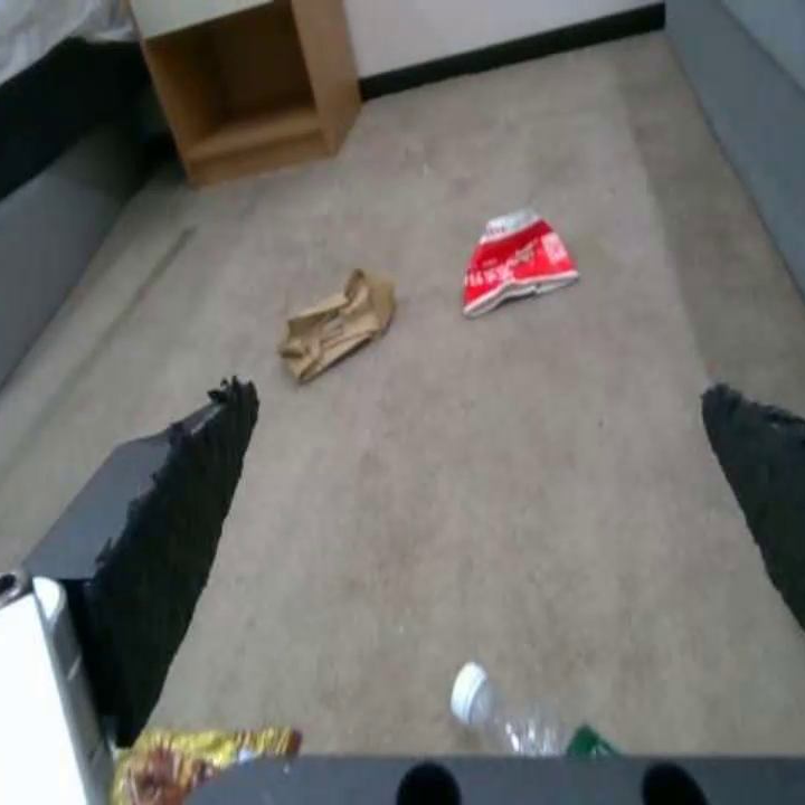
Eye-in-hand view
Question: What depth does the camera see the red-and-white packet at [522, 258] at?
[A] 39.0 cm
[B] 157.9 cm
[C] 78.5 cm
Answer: C

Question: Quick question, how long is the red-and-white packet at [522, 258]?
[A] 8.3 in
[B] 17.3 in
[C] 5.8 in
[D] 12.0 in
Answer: C

